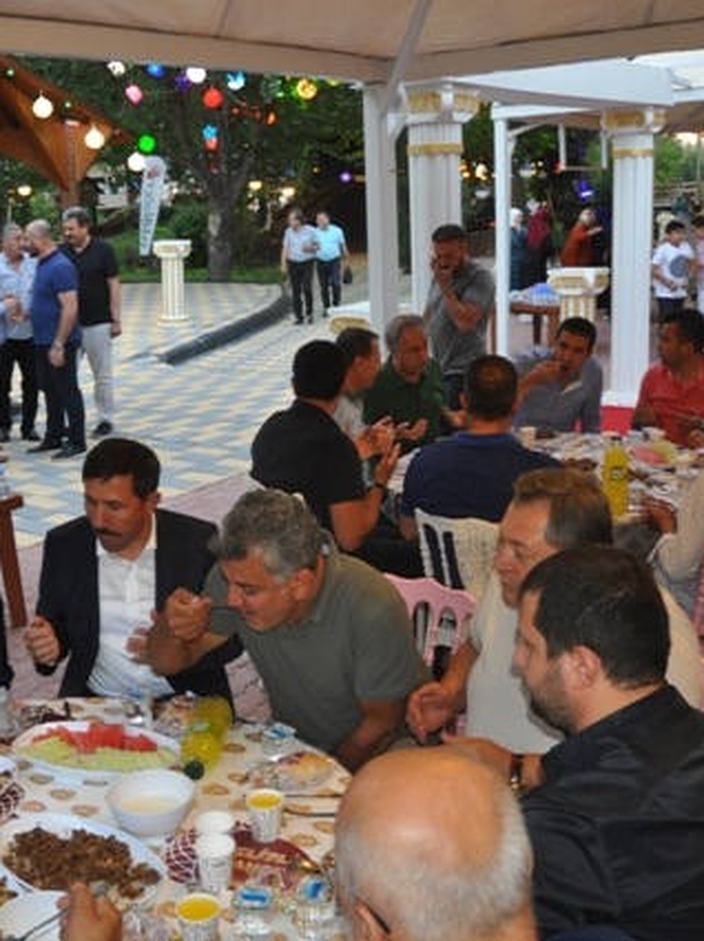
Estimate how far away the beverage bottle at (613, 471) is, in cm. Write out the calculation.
Opposite edges: (615, 434), (615, 518)
Real span ≈ 26.6 cm
Span in the image = 518 - 434 = 84 px
Focal length ≈ 1060 px
Depth = focal length · real span / span in the image = 1060 · 26.6 / 84 = 335.7 cm
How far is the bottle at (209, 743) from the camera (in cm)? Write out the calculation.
Opposite edges: (218, 696), (191, 778)
Real span ≈ 17.7 cm
Span in the image = √((218 - 191)² + (778 - 696)²) = 86 px
Depth = focal length · real span / span in the image = 1060 · 17.7 / 86 = 218.2 cm
